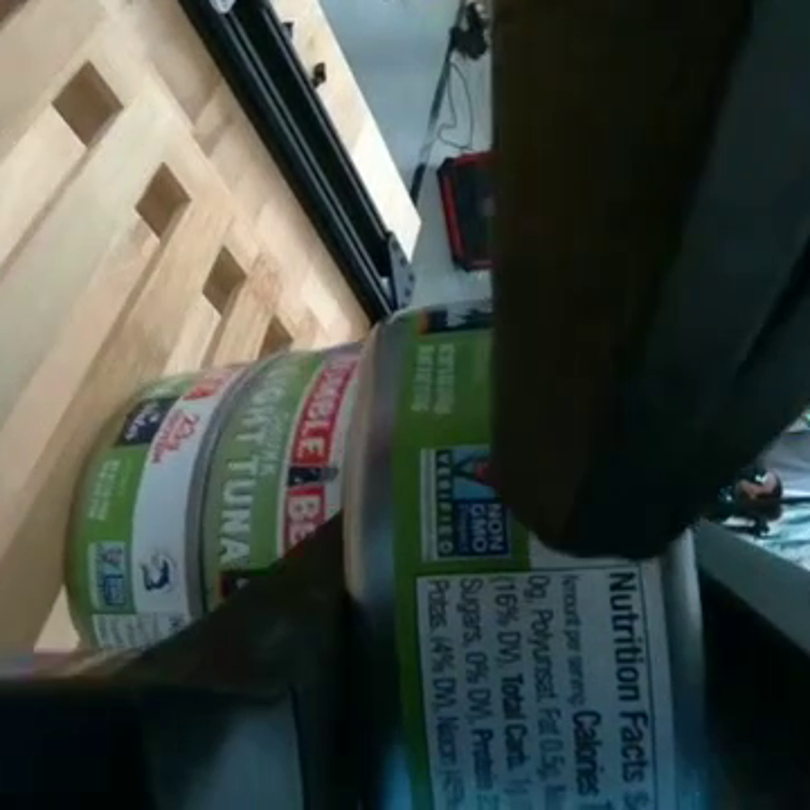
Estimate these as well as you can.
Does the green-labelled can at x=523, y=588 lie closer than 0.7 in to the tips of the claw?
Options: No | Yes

No

